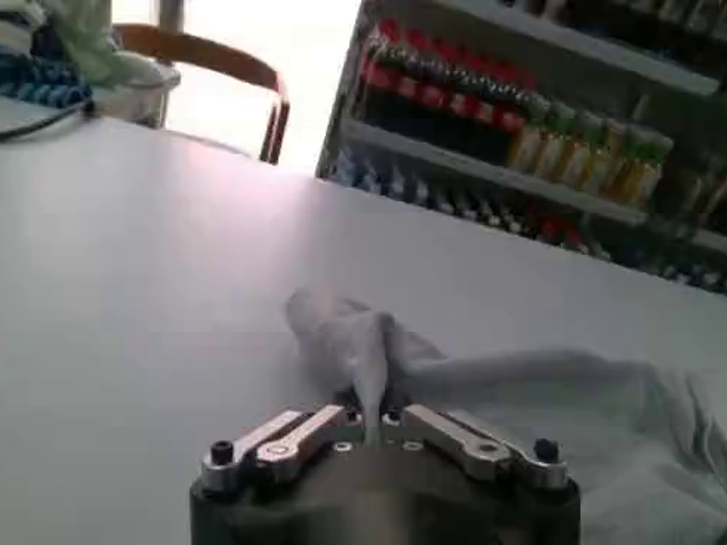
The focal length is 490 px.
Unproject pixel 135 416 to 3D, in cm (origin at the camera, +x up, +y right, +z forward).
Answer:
(-6.6, -10.5, 21.8)

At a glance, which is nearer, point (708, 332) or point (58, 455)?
point (58, 455)

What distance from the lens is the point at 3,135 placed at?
0.412 metres

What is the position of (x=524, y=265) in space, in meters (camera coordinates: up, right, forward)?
(0.007, 0.179, 0.553)

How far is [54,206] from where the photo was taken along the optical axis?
13.85 inches

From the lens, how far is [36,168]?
15.53 inches

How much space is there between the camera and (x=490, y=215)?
144.2cm

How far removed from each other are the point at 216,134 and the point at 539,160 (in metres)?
1.177

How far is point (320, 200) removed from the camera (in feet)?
1.744

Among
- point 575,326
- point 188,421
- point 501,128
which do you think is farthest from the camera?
point 501,128

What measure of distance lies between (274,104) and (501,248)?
3.420ft

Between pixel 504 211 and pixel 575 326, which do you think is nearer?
pixel 575 326

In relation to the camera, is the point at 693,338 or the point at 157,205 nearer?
the point at 157,205

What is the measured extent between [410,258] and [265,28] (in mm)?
1533

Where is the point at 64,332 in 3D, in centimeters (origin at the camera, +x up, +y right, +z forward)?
(-3.2, -15.8, 24.9)

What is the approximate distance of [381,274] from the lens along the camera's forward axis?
0.424m

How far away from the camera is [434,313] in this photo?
39.3cm

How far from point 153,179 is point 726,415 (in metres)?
0.527

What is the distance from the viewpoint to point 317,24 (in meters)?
1.689

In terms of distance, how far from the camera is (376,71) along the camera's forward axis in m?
1.238

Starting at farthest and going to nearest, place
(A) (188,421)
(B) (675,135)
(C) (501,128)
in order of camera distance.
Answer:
(B) (675,135)
(C) (501,128)
(A) (188,421)

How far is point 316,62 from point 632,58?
99.5 cm

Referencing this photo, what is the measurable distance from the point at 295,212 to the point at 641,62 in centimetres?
115.7
